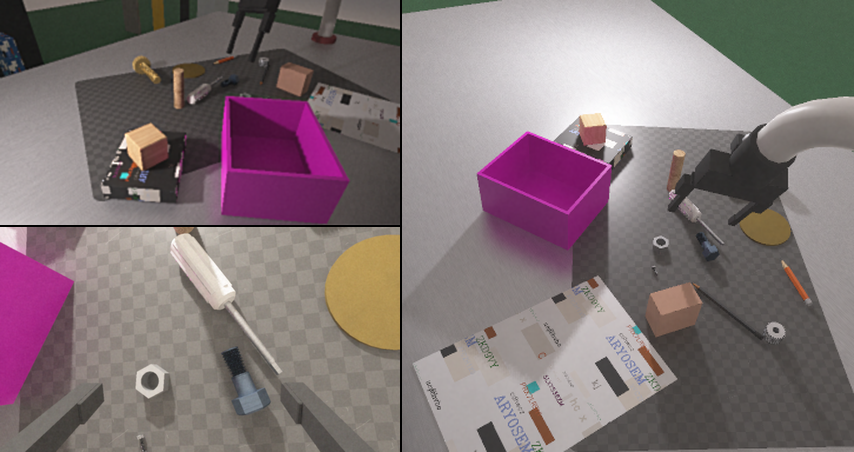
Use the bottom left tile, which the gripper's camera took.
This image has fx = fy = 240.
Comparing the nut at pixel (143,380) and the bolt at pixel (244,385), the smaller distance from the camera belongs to the bolt.
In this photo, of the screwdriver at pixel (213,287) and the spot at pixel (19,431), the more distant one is the spot at pixel (19,431).
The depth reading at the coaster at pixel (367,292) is 7.5 in.
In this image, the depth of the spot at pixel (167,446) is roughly 8.3 in.
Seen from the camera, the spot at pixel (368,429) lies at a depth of 7.2 in.
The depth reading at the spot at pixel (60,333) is 9.8 in.
